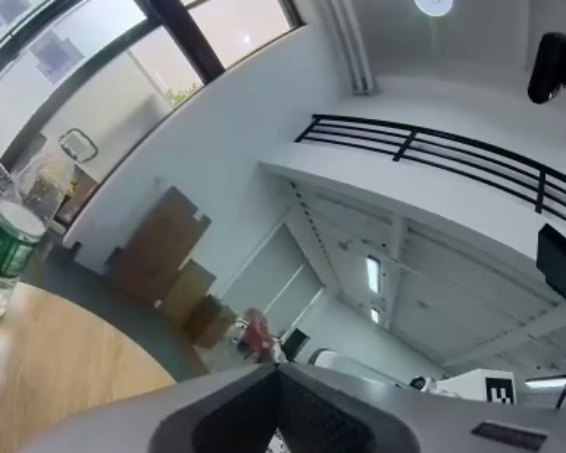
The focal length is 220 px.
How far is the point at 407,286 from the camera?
3.174m

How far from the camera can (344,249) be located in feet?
12.357

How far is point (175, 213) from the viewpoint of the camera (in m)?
2.242

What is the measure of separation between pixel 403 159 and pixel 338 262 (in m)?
2.526

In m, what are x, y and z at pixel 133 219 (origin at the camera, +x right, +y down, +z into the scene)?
(-1.604, -0.107, 2.116)

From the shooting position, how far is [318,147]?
2.721 m

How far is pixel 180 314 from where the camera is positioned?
2.806 m

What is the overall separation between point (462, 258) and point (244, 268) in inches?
116.75

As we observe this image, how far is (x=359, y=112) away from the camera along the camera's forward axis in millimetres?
3178

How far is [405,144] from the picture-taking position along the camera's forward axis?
241.0cm

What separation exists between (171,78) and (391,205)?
2.783 meters

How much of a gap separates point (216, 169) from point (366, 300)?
13.243 feet

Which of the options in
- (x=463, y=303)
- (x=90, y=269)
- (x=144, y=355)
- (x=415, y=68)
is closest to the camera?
(x=144, y=355)

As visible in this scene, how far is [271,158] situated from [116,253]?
218.0 cm

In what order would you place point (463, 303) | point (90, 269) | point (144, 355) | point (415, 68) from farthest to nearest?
point (415, 68) → point (463, 303) → point (90, 269) → point (144, 355)

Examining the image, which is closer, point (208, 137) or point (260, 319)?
point (208, 137)

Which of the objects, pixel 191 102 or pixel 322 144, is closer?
pixel 191 102

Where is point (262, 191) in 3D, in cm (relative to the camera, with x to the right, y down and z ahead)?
(-29.6, -50.4, 320.3)

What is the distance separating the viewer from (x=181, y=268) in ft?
8.663

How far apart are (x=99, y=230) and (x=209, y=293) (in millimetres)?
1778

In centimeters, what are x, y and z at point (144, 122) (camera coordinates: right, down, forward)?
(-155.6, -122.9, 221.5)

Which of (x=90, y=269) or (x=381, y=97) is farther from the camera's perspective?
(x=381, y=97)

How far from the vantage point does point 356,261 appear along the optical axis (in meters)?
3.785
